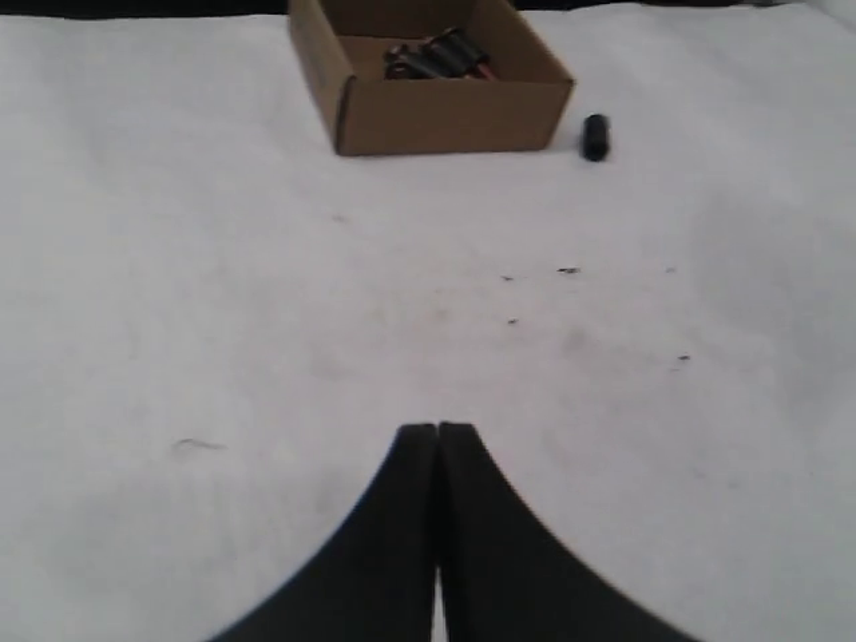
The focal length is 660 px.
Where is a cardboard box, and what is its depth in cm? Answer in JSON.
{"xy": [372, 114], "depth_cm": 38.1}
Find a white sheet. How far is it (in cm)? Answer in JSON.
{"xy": [260, 294], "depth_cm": 30.9}
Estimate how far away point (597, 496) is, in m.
0.275
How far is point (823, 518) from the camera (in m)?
0.294
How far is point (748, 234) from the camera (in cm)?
43.4
